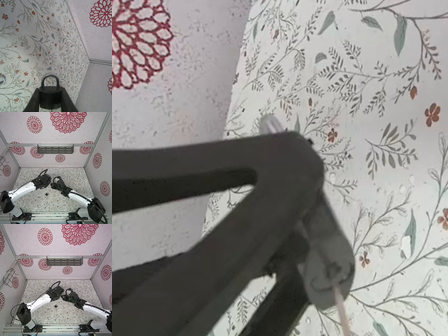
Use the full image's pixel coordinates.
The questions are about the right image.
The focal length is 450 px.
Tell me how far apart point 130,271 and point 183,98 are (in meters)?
0.616

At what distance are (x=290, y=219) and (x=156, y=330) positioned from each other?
32 millimetres

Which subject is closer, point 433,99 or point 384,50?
point 433,99

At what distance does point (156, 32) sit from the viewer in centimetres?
70.8

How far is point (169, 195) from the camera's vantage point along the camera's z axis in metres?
0.104

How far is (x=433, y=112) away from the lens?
33.3cm

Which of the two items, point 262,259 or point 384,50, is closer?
point 262,259

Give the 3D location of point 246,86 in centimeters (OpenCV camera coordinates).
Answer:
(-4.0, -10.7, 64.2)

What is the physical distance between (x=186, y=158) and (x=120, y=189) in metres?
0.014

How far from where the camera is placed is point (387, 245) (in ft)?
1.139

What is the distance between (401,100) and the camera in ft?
1.200

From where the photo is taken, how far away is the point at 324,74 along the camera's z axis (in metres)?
0.479

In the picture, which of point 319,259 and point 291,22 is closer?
point 319,259

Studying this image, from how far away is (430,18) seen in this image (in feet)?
1.168

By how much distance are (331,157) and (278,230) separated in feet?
1.133

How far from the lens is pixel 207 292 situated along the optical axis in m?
0.084

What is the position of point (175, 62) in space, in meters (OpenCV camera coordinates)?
(-0.151, -0.153, 0.724)

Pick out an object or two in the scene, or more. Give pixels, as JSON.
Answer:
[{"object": "key", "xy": [347, 334]}]
